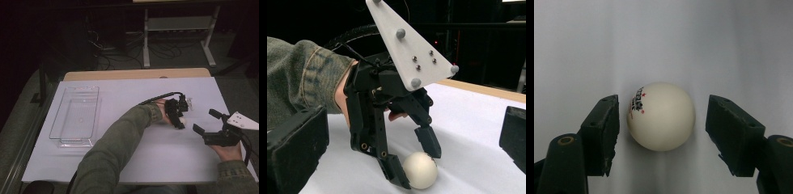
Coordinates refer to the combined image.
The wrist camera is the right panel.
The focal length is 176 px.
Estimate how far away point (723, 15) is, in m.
0.141
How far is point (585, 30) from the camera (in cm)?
14.3
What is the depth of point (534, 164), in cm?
6.4
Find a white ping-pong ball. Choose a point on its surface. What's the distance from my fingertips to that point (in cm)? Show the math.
Where the fingertips would meet: pixel (663, 108), depth ≈ 11.4 cm
White ping-pong ball: pixel (660, 121), depth ≈ 9.1 cm
Forward = object depth − fingertip depth = 9.1 − 11.4 = -2.3 cm
Right of the fingertips ≈ -0.3 cm
Down from the fingertips ≈ 0.5 cm
Straight-line distance = √(forward² + right² + down²) = √((-2.3)² + (-0.3)² + 0.5²) = 2.4 cm
